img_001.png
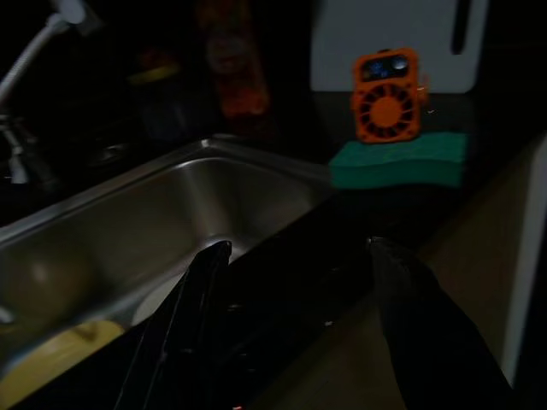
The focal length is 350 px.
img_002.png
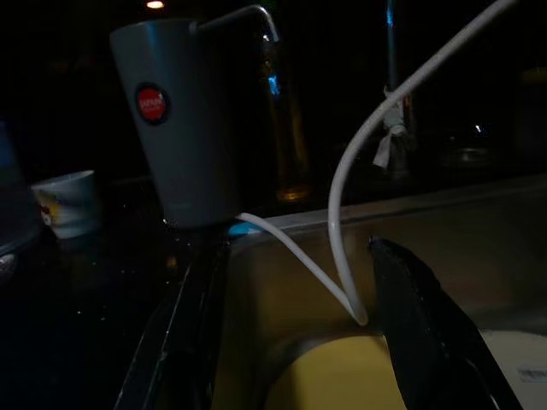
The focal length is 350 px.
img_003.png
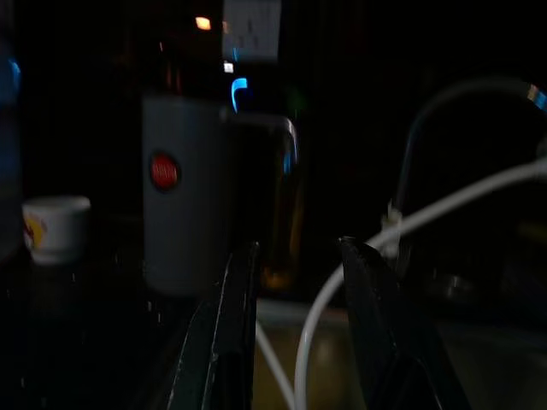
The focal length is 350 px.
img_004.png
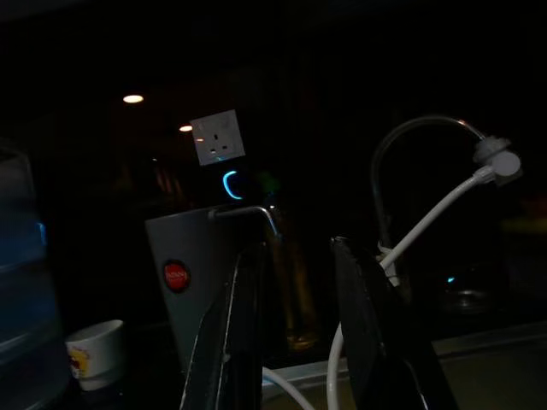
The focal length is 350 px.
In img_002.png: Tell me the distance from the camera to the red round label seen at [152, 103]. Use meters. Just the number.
0.396
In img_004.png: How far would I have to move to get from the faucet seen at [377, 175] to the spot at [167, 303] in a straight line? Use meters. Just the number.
0.361
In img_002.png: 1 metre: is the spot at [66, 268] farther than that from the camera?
No
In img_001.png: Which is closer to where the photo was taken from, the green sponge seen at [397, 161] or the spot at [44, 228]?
green sponge seen at [397, 161]
